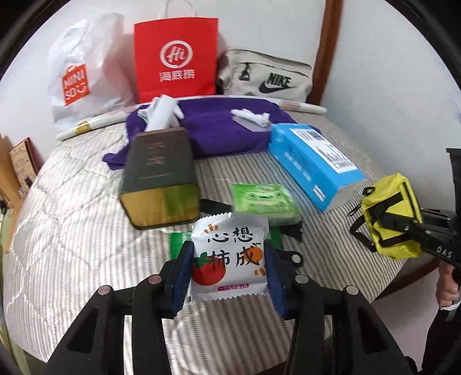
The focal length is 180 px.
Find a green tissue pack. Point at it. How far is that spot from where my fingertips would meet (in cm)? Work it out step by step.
Where the fingertips would meet: at (227, 246), depth ≈ 13.1 cm
Green tissue pack: at (264, 202), depth ≈ 19.5 cm
Ahead = object depth - fingertip depth = 19.5 - 13.1 = 6.4 cm
Right of the fingertips ≈ 4.1 cm
Down from the fingertips ≈ -3.2 cm
Distance = sqrt(ahead^2 + right^2 + down^2) = sqrt(6.4^2 + 4.1^2 + (-3.2)^2) = 8.2 cm
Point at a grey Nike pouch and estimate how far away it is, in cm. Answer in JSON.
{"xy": [268, 73], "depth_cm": 42.8}
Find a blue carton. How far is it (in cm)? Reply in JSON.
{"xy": [314, 164], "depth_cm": 21.2}
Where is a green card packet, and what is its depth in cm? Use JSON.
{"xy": [176, 242], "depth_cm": 17.7}
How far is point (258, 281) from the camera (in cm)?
9.8
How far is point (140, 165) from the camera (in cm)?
16.5
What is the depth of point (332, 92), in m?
0.570
